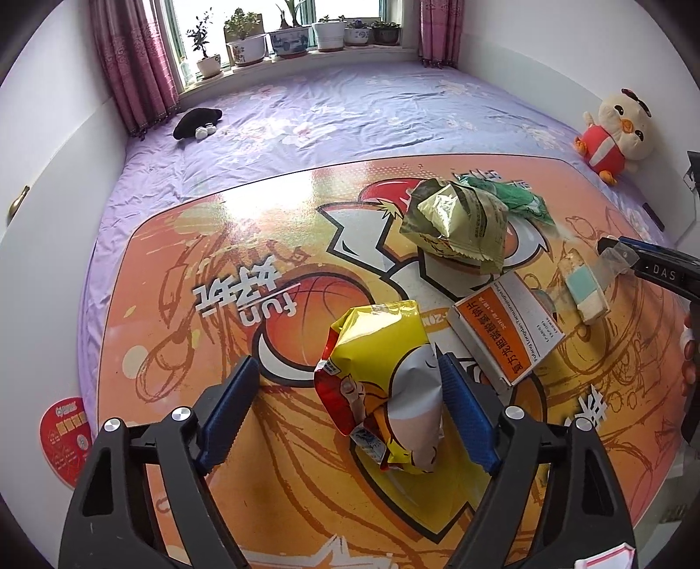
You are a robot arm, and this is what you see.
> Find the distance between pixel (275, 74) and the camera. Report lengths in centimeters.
111.9
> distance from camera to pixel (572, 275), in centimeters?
13.4
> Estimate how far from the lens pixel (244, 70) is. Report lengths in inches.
40.2
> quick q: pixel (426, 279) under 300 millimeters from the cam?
yes
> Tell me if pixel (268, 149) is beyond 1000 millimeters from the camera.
no
